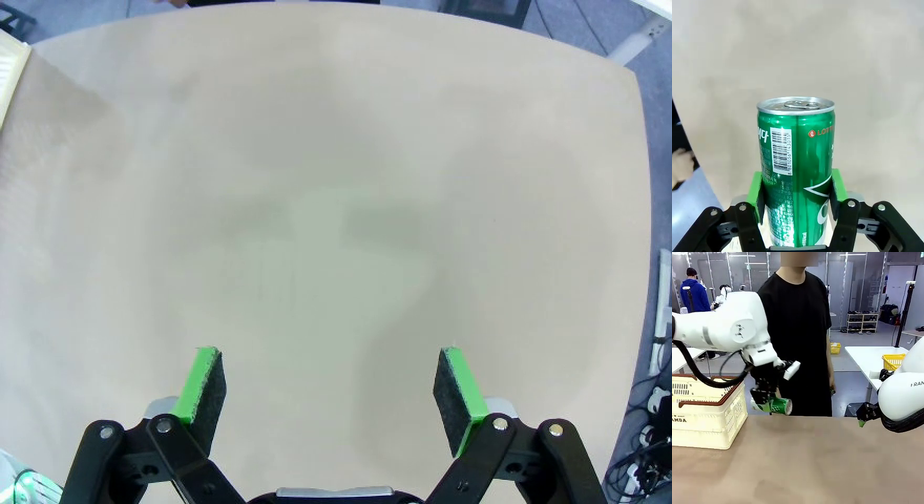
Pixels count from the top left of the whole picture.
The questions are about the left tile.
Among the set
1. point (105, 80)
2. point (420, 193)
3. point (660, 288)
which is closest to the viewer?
point (420, 193)

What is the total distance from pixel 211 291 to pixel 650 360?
157.3 centimetres

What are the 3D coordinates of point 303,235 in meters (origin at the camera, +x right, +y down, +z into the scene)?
(-0.030, -0.021, 0.324)

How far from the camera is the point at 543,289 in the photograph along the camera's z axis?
12.13 inches

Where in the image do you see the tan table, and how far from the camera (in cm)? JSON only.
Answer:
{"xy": [336, 189], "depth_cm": 32.4}

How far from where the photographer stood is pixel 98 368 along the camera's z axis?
0.33 meters

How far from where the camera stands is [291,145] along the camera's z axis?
0.33 meters

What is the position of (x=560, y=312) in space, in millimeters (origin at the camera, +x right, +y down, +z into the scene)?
(205, 48, 306)

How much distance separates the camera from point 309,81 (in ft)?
1.08

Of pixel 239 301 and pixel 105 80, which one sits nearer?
pixel 239 301

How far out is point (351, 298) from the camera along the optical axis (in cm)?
31.9

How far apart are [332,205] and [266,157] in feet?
0.24

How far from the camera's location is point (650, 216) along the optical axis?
0.991ft

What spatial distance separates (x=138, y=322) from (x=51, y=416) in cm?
19.8

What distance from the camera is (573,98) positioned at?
1.023 ft

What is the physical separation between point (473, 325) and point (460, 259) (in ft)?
0.19

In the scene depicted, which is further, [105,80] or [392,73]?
[105,80]

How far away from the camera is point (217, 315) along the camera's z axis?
0.33 m
